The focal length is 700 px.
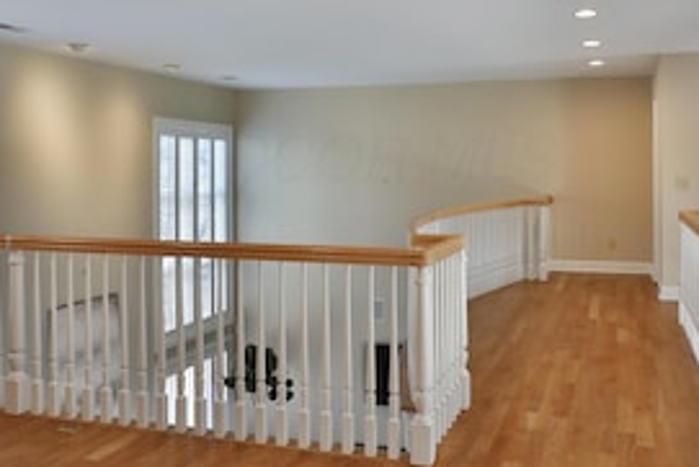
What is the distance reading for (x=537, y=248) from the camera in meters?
8.11

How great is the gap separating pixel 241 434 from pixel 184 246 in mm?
964

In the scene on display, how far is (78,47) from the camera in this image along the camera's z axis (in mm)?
6186

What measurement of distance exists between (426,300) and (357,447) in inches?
30.9

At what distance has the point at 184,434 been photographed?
12.0 ft

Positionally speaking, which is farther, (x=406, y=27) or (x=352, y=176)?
(x=352, y=176)

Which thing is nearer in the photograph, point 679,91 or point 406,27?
point 406,27

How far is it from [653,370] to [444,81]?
512cm

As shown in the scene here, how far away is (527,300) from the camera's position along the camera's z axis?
271 inches

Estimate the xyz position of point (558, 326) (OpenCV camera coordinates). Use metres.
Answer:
(1.76, 0.74, 5.81)

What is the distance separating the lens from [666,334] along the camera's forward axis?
18.0ft

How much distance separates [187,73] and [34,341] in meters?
4.65

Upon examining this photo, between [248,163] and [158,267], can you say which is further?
[248,163]

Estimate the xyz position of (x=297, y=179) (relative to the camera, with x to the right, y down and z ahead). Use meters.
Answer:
(-0.69, -0.81, 9.78)

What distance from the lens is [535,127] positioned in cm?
852

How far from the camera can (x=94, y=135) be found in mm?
7155

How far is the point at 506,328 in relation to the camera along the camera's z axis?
5.78 meters

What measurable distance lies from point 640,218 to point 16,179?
263 inches

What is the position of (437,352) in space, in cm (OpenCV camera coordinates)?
(43, 54, 336)

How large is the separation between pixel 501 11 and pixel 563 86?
4104 millimetres

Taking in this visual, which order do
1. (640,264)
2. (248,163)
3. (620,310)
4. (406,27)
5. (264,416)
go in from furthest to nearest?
(248,163) > (640,264) > (620,310) > (406,27) > (264,416)

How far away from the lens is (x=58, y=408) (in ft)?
13.0

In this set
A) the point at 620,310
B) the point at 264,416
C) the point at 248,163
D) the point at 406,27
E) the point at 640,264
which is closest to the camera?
the point at 264,416
